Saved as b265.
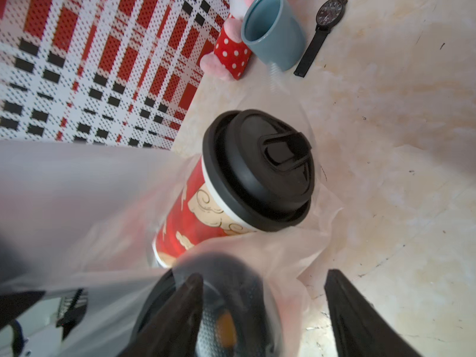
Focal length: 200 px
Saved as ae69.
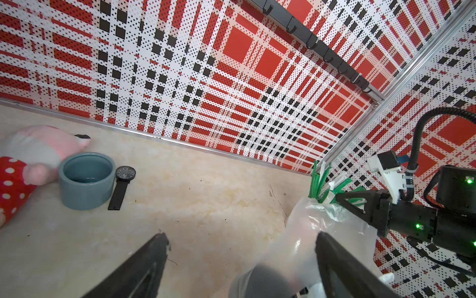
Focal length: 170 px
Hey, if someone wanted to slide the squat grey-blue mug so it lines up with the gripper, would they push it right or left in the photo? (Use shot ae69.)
Right

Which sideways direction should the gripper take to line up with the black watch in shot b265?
Right

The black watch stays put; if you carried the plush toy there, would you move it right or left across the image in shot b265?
Right

